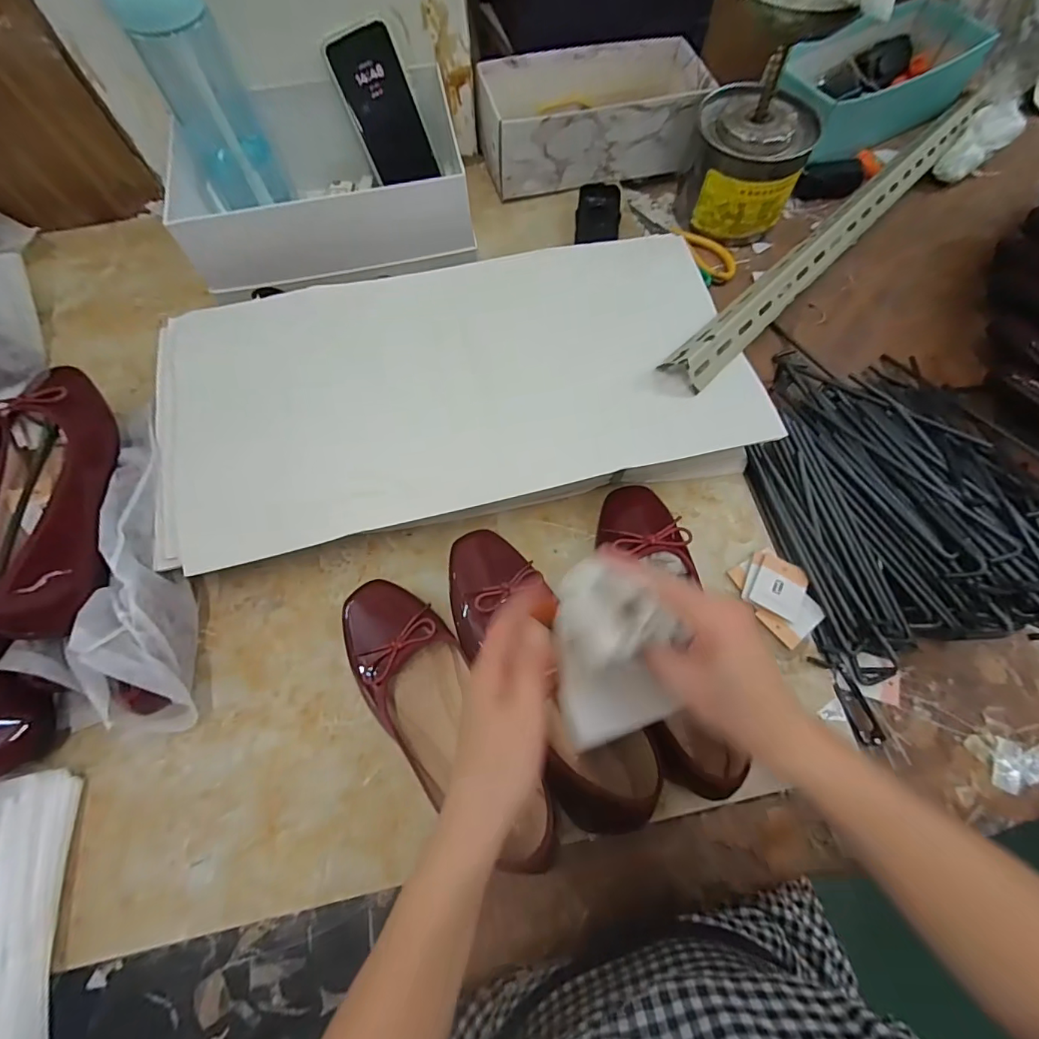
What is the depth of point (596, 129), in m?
0.59
